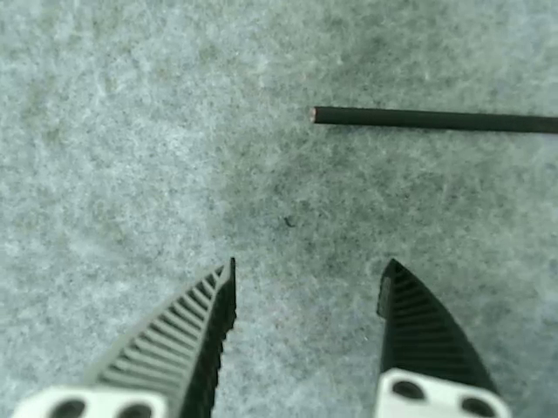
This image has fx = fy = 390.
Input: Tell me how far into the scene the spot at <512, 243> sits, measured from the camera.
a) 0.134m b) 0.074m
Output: a
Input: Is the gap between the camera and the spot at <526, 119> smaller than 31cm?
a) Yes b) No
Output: a
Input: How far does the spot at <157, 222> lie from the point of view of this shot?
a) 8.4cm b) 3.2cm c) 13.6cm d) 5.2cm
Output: c
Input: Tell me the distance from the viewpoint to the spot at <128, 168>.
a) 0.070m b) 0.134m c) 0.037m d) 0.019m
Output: b
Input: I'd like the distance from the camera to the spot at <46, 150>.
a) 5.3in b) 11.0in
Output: a
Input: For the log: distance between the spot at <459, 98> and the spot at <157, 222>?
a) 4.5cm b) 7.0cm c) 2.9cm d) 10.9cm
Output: d
